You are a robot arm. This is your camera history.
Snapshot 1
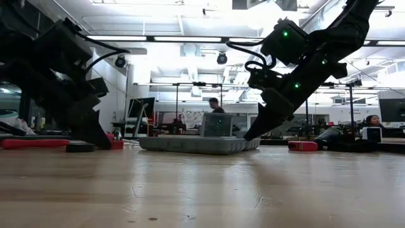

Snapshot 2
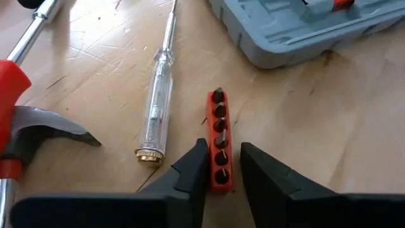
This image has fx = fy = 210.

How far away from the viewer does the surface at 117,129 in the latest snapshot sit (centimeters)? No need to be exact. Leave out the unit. 11
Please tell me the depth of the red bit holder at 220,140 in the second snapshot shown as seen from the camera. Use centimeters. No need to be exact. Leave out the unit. 10
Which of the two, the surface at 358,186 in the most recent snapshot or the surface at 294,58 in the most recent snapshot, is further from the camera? surface at 294,58 in the most recent snapshot
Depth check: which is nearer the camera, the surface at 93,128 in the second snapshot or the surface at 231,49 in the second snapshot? surface at 93,128 in the second snapshot
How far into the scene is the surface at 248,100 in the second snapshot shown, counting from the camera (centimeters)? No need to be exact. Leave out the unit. 13
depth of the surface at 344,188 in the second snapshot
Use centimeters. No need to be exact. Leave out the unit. 11
